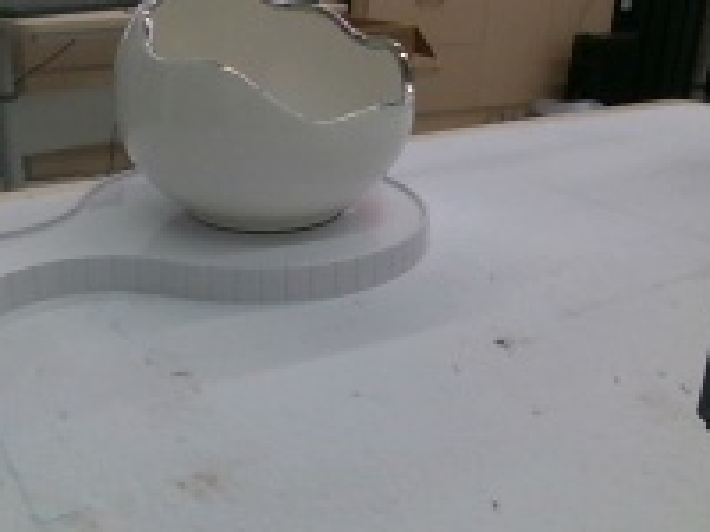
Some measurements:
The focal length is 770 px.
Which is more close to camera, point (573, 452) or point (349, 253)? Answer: point (573, 452)
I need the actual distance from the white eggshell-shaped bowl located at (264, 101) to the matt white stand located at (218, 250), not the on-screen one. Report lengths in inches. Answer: 2.6
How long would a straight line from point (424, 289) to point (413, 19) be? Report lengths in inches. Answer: 111.3
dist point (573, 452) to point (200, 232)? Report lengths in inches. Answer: 7.1
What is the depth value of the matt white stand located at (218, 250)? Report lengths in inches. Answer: 12.5
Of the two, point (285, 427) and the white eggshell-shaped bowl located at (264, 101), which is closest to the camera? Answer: point (285, 427)
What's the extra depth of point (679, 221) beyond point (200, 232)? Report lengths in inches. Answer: 3.5
